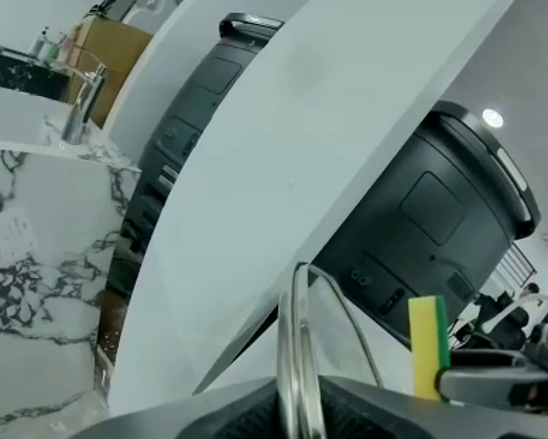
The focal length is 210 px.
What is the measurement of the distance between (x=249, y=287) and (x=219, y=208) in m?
0.112

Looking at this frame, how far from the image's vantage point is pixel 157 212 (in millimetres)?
738

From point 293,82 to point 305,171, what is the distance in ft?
0.398

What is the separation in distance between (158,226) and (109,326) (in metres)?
0.461

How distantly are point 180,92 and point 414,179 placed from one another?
845 mm

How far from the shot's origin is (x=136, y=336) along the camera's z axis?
352mm

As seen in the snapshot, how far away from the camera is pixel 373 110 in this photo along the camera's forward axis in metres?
0.222

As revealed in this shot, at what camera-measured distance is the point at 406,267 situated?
463mm

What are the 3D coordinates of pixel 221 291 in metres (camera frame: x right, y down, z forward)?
(-0.075, 0.097, 0.279)

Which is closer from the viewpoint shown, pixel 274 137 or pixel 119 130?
pixel 274 137

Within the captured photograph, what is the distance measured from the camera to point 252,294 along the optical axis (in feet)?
0.856

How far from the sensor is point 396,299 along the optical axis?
47.0cm

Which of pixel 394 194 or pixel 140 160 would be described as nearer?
pixel 394 194

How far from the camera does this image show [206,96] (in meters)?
0.713

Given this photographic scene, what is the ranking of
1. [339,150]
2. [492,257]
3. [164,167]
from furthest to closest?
[164,167]
[492,257]
[339,150]

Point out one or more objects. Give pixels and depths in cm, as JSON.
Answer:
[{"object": "sponge", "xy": [430, 345], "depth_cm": 12.5}, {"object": "black appliance", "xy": [420, 218], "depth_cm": 45.4}]

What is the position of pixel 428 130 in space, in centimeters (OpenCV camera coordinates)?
(37.2, -24.1, 45.4)

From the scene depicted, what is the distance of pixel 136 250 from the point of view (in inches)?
28.63
